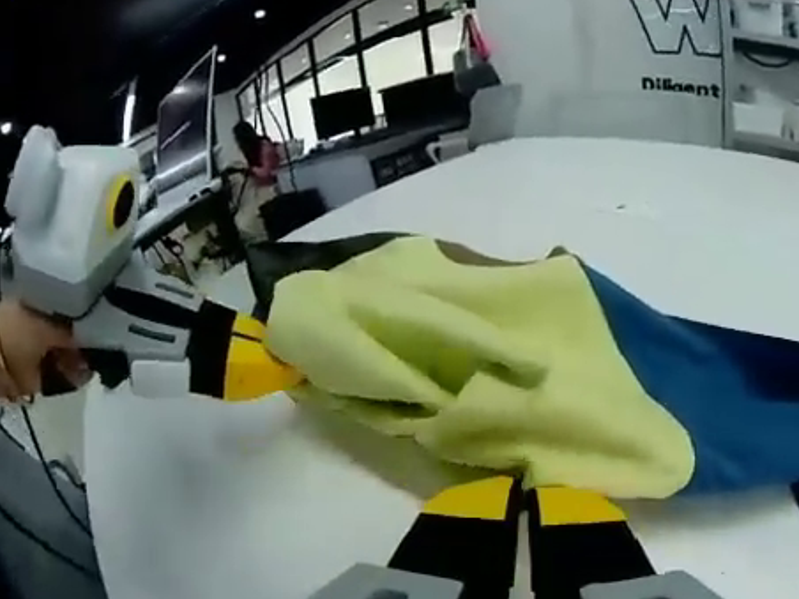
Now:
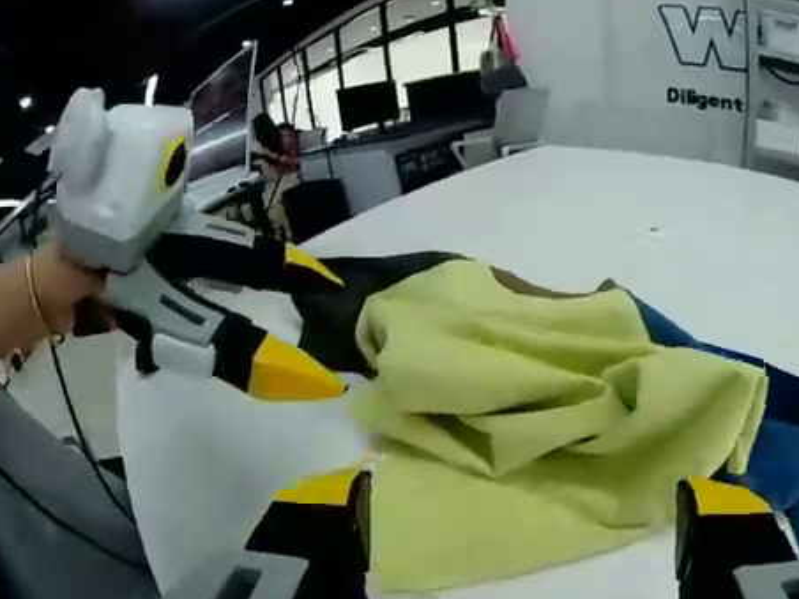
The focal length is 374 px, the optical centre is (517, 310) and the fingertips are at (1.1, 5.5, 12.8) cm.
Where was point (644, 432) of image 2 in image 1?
[589, 411]
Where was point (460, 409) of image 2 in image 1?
[384, 385]
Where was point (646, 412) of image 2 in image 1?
[588, 386]
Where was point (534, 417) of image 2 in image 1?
[464, 394]
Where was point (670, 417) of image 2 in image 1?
[620, 393]
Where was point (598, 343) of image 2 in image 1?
[541, 312]
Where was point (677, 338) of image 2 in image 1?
[633, 307]
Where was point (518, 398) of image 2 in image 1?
[444, 370]
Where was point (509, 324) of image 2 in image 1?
[447, 294]
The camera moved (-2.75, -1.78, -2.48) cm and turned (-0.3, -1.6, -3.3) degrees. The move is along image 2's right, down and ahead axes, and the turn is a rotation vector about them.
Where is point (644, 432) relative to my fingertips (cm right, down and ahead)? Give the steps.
In image 1: (589, 411)
Lens distortion: too large to triangulate
Estimated depth ≈ 14.8 cm
Right of the camera ≈ 5.5 cm
Down from the camera ≈ 5.2 cm
From the fingertips = (right, down, depth) - fingertips = (5.5, 5.2, 14.8) - (1.1, 5.5, 12.8) = (4.4, -0.3, 2.0) cm
If I closed now, would that point be between the fingertips? no
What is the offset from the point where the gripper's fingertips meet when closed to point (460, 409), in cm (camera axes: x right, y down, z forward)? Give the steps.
In image 1: (384, 385)
Lens distortion: too large to triangulate
Estimated depth ≈ 18.2 cm
Right of the camera ≈ -2.8 cm
Down from the camera ≈ 5.0 cm
From the fingertips = (right, down, depth) - fingertips = (-2.8, 5.0, 18.2) - (1.1, 5.5, 12.8) = (-3.9, -0.5, 5.4) cm
If I closed now, would that point be between the fingertips? no
